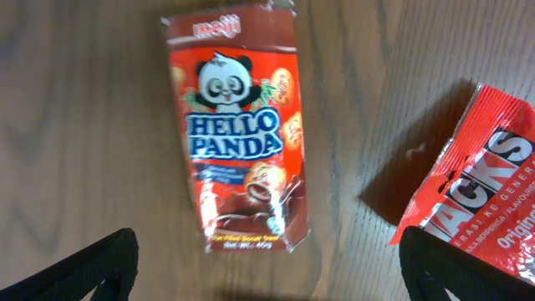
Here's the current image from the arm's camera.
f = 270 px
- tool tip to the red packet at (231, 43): 3.9 inches
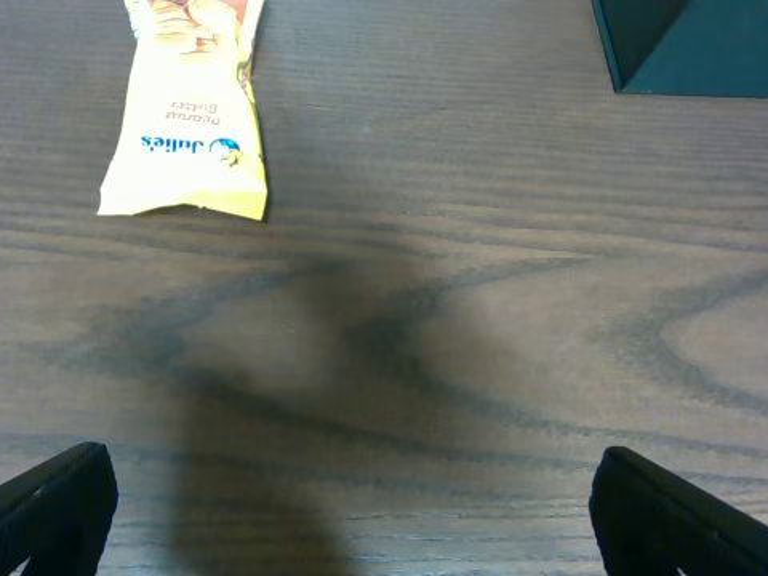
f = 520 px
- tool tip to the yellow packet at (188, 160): 6.0 inches
